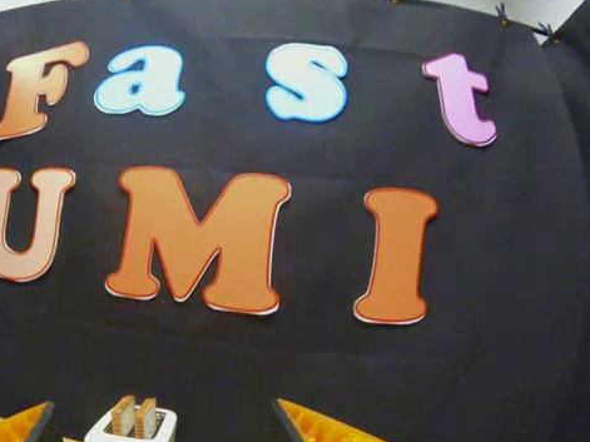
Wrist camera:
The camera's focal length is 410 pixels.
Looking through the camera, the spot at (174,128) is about 80.8 centimeters away.
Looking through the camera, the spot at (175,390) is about 68.8 centimeters away.
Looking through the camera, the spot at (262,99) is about 83.2 centimeters away.
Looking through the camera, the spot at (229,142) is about 80.1 centimeters away.
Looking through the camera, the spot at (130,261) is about 73.0 centimeters away.
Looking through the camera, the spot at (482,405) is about 71.4 centimeters away.
